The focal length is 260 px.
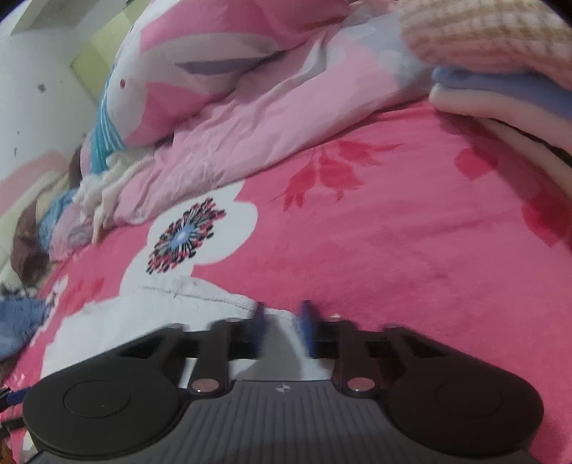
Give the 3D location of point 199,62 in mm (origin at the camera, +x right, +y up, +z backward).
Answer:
(-152, 328, -379)

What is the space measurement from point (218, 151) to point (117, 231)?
0.343 meters

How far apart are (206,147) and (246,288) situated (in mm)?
288

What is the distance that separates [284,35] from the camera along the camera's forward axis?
35.4 cm

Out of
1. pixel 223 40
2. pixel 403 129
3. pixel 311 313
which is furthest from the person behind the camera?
pixel 223 40

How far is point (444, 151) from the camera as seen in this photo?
0.646ft

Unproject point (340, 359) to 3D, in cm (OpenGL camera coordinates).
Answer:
(1.6, -3.1, -6.8)

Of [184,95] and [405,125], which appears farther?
[184,95]

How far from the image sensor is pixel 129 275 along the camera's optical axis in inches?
13.45

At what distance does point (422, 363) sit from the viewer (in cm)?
6.0

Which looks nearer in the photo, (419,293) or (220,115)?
(419,293)

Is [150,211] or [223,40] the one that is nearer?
[223,40]

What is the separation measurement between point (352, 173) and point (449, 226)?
0.373ft

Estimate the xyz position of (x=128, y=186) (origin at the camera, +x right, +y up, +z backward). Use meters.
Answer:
(-0.343, 0.131, -0.508)

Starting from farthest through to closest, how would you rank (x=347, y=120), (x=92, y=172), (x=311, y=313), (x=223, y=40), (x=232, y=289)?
(x=92, y=172) > (x=223, y=40) > (x=347, y=120) > (x=232, y=289) > (x=311, y=313)

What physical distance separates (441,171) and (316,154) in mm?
150

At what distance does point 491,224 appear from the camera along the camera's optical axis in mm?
130

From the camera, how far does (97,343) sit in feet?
0.608

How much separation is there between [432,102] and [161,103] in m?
0.514

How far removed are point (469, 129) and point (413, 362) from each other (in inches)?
9.71

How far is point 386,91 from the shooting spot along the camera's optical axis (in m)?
0.272

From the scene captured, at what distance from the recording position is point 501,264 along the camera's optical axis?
0.111 meters

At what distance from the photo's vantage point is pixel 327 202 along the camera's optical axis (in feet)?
0.741
